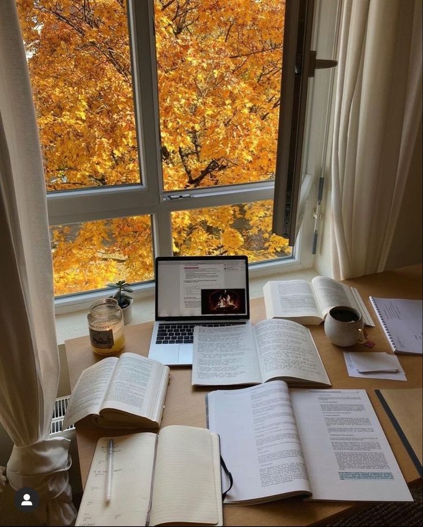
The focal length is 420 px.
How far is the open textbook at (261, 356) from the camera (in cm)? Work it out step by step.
Edge pixels: (193, 352), (319, 352)
Actual span ≈ 30.2 cm
Span in the image = 319 - 193 = 126 px
Depth = focal length × actual span / span in the image = 420 × 30.2 / 126 = 100.7 cm
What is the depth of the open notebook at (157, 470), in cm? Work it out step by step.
Edge pixels: (85, 484), (221, 483)
Actual span ≈ 23.0 cm
Span in the image = √((221 - 85)² + (484 - 483)²) = 136 px
Depth = focal length × actual span / span in the image = 420 × 23.0 / 136 = 71.0 cm
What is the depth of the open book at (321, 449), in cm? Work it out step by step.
Edge pixels: (206, 396), (411, 500)
Actual span ≈ 42.4 cm
Span in the image = √((411 - 206)² + (500 - 396)²) = 230 px
Depth = focal length × actual span / span in the image = 420 × 42.4 / 230 = 77.4 cm
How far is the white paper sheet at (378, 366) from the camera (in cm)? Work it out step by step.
Edge pixels: (345, 363), (402, 367)
Actual span ≈ 12.9 cm
Span in the image = √((402 - 345)² + (367 - 363)²) = 57 px
Depth = focal length × actual span / span in the image = 420 × 12.9 / 57 = 95.1 cm
